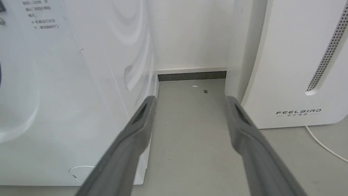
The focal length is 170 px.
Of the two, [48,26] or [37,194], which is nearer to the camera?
[48,26]

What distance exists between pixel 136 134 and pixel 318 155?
2.155 ft

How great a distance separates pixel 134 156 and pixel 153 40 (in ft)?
2.404

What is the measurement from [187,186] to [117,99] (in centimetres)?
32.9

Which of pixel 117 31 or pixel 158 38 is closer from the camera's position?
pixel 117 31

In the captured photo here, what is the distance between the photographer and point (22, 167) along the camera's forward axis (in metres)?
0.424

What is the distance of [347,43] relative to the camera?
13.81 inches

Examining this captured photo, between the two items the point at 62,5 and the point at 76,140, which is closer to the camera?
the point at 62,5

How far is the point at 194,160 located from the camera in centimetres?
54.7

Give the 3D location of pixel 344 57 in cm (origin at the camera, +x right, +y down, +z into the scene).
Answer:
(41.9, -9.8, 37.7)

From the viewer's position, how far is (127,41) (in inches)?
15.54

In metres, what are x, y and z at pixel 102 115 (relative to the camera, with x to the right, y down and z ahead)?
(-0.119, 0.028, 0.296)

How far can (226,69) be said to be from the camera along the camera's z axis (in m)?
0.808

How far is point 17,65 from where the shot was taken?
0.856 feet

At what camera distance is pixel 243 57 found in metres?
0.449

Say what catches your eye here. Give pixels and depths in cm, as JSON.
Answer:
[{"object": "white slanted appliance", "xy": [295, 54], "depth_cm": 37.6}]

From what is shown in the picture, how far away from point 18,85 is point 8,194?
1.475ft

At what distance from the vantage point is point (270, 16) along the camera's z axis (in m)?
0.325
